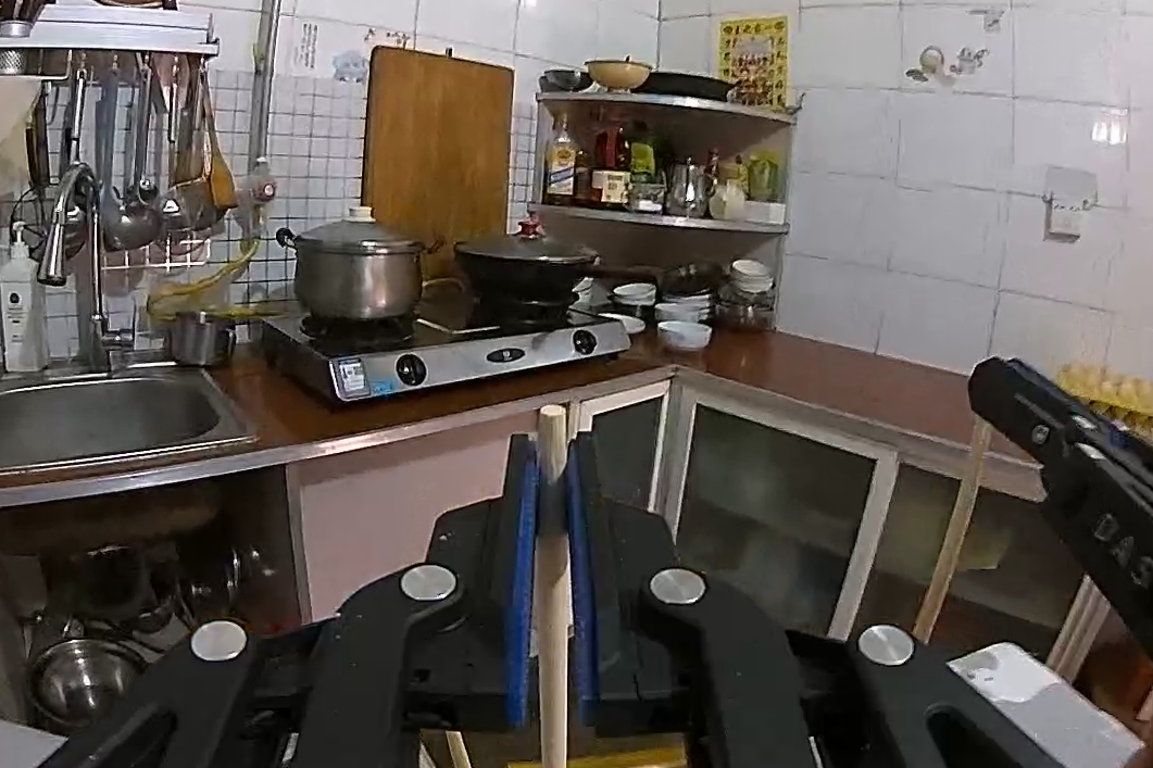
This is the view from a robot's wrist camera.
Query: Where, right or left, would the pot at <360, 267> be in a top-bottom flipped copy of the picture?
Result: left
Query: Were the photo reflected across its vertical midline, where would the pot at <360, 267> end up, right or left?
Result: right
